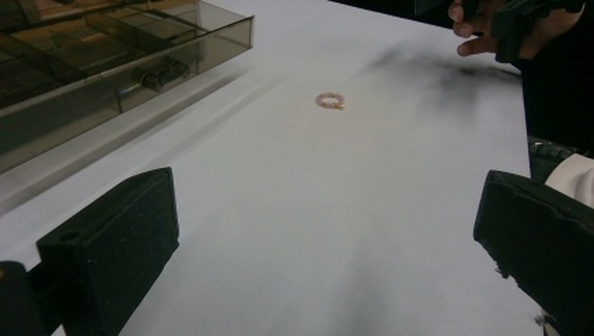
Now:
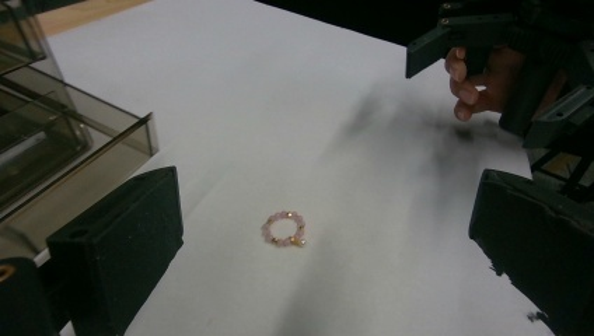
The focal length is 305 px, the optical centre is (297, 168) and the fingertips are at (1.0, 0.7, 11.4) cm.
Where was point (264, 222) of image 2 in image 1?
[317, 96]
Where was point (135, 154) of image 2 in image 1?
[234, 47]
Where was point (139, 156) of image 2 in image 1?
[238, 48]
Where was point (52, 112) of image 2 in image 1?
[185, 28]
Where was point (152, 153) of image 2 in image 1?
[249, 46]
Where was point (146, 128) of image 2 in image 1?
[250, 24]
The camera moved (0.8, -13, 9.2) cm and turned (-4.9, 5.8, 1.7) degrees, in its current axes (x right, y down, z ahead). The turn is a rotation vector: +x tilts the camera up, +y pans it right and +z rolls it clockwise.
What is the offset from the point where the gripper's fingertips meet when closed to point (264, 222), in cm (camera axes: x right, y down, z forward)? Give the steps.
Match in image 1: (317, 96)
Lens distortion: small
Corrected for the turn = (317, 96) rotated by (4.9, -5.8, -1.7) degrees = (284, 68)
Shift in y = 68 − 222 = -154 px
Pixels from centre = 68 − 168 = -100 px
Depth = (focal length × move down − pixels from centre × move ahead) / shift = (305 × (-13) − (-100) × 9.2) / (-154) = (-3965 − (-920)) / (-154) = -3045 / (-154) = 19.8 cm
Right of the camera = (x − centre x) × depth / focal length = (264 − 297) × 19.8 / 305 = -2.1 cm
Down from the camera = (y − centre y) × depth / focal length = (222 − 168) × 19.8 / 305 = 3.5 cm
Offset = (right, down, depth) − fingertips = (-2.1, 3.5, 19.8) − (1.0, 0.7, 11.4) = (-3.1, 2.8, 8.4) cm
Between the fingers? no
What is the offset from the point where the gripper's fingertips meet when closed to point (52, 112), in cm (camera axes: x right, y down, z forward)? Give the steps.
Match in image 1: (185, 28)
Lens distortion: small
Corrected for the turn = (185, 28) rotated by (4.9, -5.8, -1.7) degrees = (137, -8)
Shift in y = -8 − 112 = -120 px
Pixels from centre = -8 − 168 = -176 px
Depth = (focal length × move down − pixels from centre × move ahead) / shift = (305 × (-13) − (-176) × 9.2) / (-120) = (-3965 − (-1619.2)) / (-120) = -2345.8 / (-120) = 19.5 cm
Right of the camera = (x − centre x) × depth / focal length = (52 − 297) × 19.5 / 305 = -15.7 cm
Down from the camera = (y − centre y) × depth / focal length = (112 − 168) × 19.5 / 305 = -3.6 cm
Offset = (right, down, depth) − fingertips = (-15.7, -3.6, 19.5) − (1.0, 0.7, 11.4) = (-16.7, -4.3, 8.1) cm
Between the fingers? no
